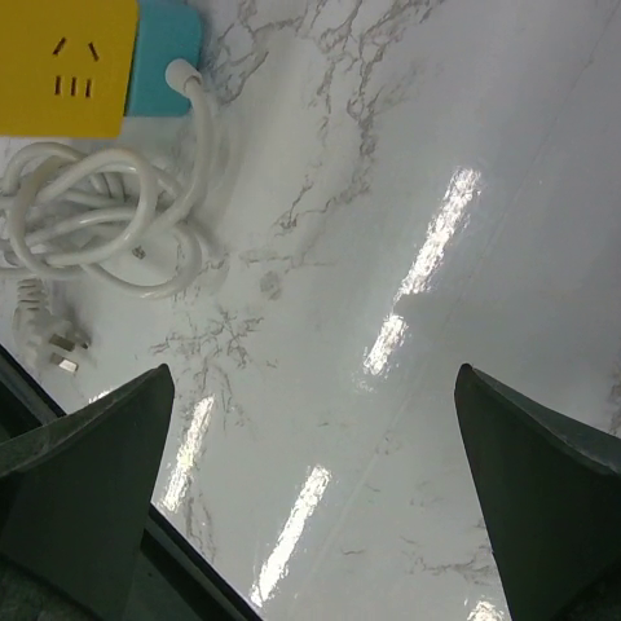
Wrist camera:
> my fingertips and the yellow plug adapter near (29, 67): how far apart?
15.5 cm
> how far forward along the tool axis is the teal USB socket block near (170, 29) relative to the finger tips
15.2 cm
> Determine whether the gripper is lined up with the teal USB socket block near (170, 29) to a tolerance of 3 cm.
no
